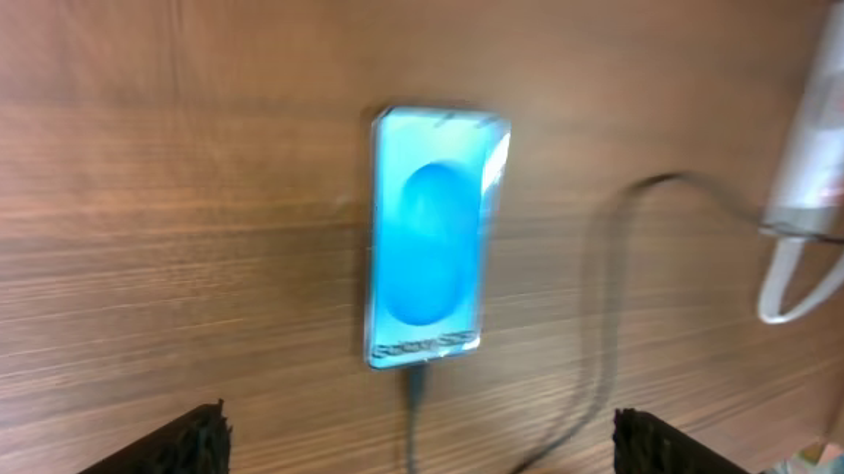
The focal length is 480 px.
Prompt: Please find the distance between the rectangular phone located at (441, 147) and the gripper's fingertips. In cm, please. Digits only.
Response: 17.9

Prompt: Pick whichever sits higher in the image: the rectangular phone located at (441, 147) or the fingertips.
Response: the rectangular phone located at (441, 147)

